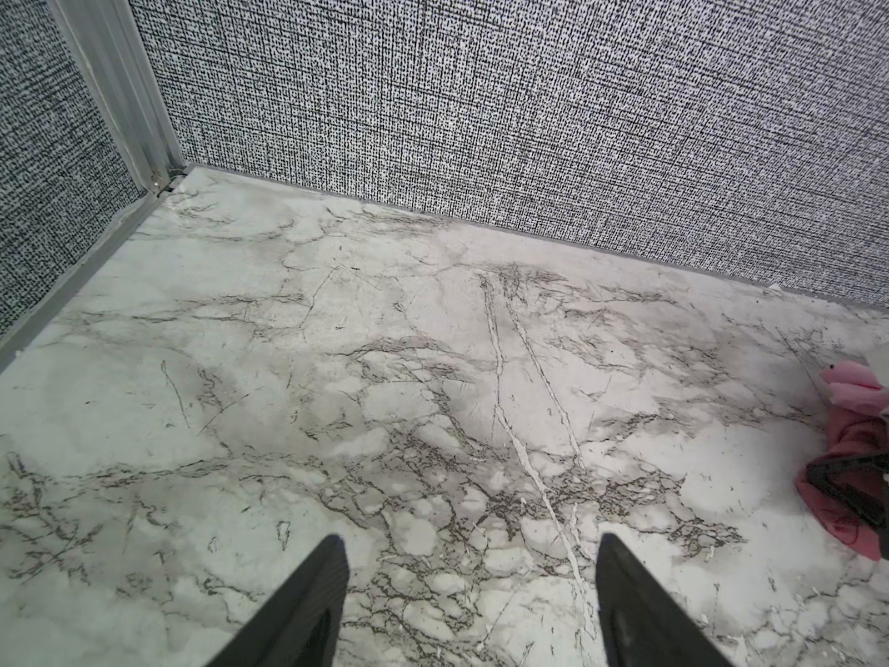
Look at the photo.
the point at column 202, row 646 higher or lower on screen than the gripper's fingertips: lower
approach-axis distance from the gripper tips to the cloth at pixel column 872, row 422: 20.7 cm
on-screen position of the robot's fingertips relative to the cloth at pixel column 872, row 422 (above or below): below
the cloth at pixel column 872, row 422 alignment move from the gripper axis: 37.3 cm to the right, 12.5 cm down
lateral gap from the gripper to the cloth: 37.3 cm to the right
